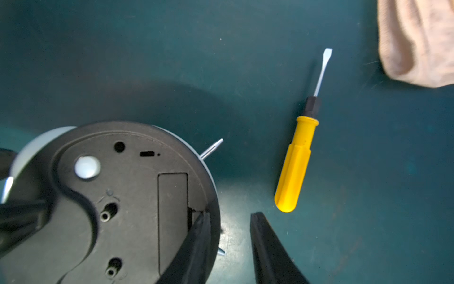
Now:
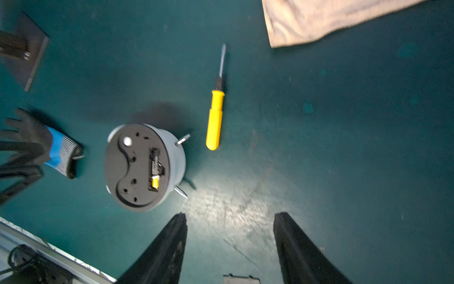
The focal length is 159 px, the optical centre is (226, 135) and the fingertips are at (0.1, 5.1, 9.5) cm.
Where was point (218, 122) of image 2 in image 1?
[303, 167]
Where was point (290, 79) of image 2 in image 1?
[394, 126]
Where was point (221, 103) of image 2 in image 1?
[311, 138]
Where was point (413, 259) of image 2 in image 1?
out of view
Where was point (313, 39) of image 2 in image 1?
[435, 86]
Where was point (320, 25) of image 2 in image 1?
[443, 72]
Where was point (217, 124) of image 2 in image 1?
[301, 171]
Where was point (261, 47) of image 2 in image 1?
[368, 71]
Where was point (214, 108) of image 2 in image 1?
[301, 144]
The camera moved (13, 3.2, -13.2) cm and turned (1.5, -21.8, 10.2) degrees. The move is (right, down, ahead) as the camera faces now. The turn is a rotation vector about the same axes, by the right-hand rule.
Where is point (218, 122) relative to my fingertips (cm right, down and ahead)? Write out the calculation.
Match in image 1: (303, 167)
Lens distortion: small
Without the rotation = (303, 167) rotated by (-1.5, 21.8, -10.2) degrees = (408, 157)
Parallax in x = 408 − 218 = 190 px
Pixels from centre = 408 − 226 = 182 px
Depth = (focal length × move right − pixels from centre × move ahead) / parallax = (159 × 13 − 182 × (-13.2)) / 190 = (2067 − (-2402.4)) / 190 = 4469.4 / 190 = 23.5 cm
Right of the camera = (x − centre x) × depth / focal length = (218 − 226) × 23.5 / 159 = -1.2 cm
Down from the camera = (y − centre y) × depth / focal length = (122 − 135) × 23.5 / 159 = -1.9 cm
From the fingertips = (right, down, depth) − fingertips = (-1.2, -1.9, 23.5) − (0.1, 5.1, 9.5) = (-1.3, -7.0, 14.0) cm
Would the fingertips close on that exact spot? no
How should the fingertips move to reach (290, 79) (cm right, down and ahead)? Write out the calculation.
Match in image 1: (394, 126)
Lens distortion: small
Without the rotation = (394, 126) rotated by (-1.5, 21.8, -10.2) degrees = (614, 61)
Parallax in x = 614 − 290 = 324 px
Pixels from centre = 614 − 226 = 388 px
Depth = (focal length × move right − pixels from centre × move ahead) / parallax = (159 × 13 − 388 × (-13.2)) / 324 = (2067 − (-5121.6)) / 324 = 7188.6 / 324 = 22.2 cm
Right of the camera ≈ 8.8 cm
Down from the camera ≈ -7.2 cm
From the fingertips = (right, down, depth) − fingertips = (8.8, -7.2, 22.2) − (0.1, 5.1, 9.5) = (8.7, -12.3, 12.7) cm
Would the fingertips close on that exact spot? no
